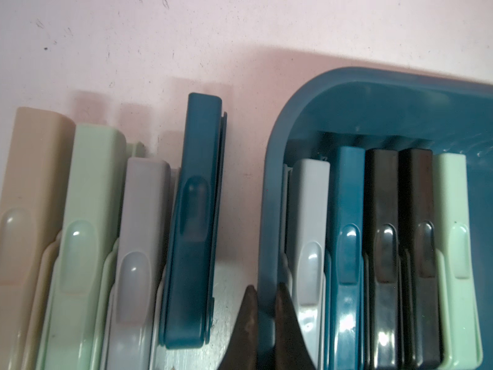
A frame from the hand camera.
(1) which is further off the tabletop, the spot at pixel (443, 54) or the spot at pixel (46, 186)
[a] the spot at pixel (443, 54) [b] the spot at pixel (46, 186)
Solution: b
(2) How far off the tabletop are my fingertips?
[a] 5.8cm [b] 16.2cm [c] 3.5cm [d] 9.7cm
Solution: a
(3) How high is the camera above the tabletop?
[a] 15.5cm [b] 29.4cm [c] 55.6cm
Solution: a
